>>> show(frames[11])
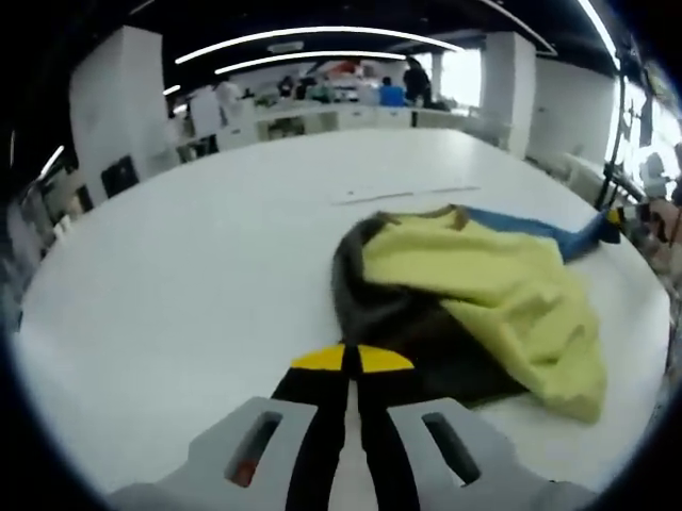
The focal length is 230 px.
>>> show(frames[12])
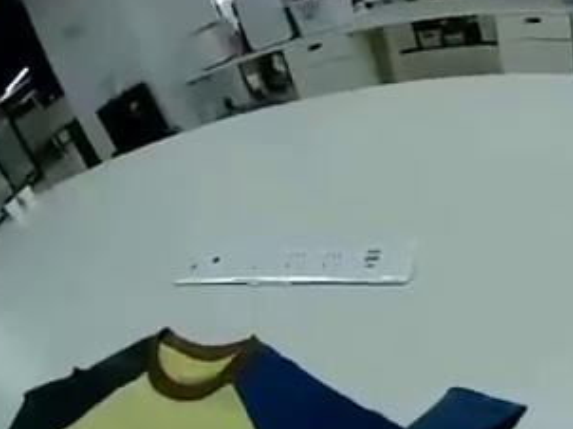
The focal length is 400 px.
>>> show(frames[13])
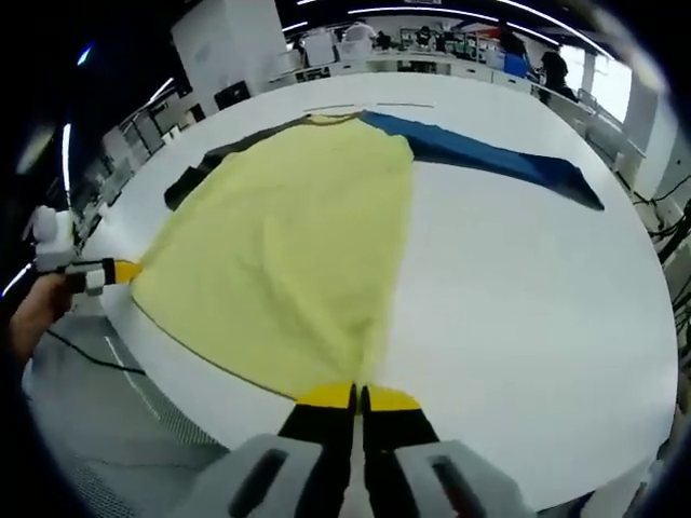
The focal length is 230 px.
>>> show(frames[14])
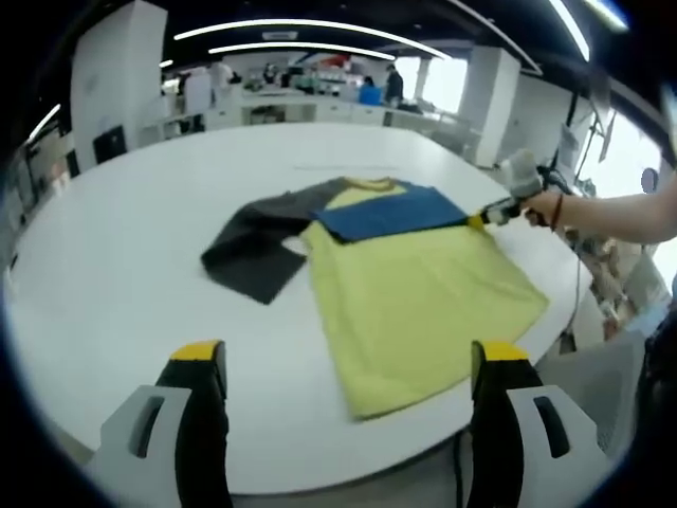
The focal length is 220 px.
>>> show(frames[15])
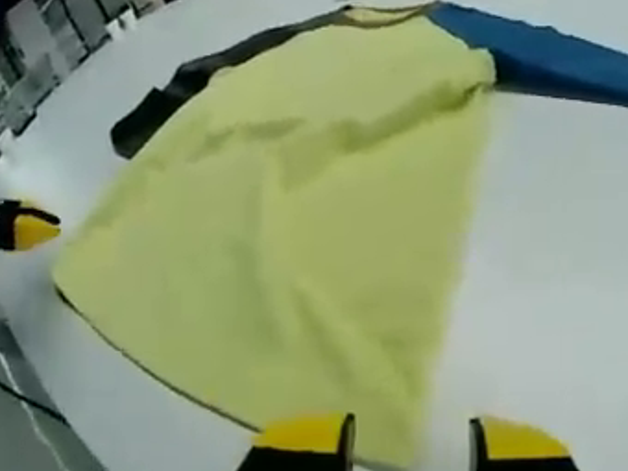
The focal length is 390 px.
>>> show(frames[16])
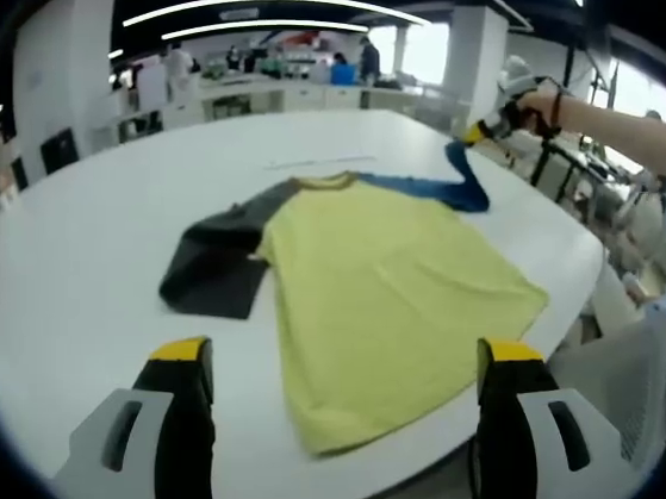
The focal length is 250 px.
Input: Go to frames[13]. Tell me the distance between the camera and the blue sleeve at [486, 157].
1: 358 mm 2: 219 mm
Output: 2
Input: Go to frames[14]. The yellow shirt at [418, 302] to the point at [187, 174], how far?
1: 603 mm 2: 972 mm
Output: 1
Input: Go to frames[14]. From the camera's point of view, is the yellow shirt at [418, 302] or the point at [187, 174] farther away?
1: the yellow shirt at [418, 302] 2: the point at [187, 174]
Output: 2
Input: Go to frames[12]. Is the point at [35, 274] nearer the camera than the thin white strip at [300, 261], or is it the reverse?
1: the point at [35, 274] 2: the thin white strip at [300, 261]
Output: 2
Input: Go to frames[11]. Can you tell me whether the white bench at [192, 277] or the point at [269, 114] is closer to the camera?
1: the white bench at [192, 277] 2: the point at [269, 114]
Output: 1
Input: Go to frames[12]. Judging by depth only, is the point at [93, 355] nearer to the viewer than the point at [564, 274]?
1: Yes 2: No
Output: 2
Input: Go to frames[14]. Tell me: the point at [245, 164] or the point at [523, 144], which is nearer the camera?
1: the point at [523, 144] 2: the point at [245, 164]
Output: 2
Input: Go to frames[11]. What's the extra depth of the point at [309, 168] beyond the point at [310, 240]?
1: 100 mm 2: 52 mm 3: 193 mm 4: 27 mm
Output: 3
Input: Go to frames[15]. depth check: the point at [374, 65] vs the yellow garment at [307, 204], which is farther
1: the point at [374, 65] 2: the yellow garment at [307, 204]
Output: 1
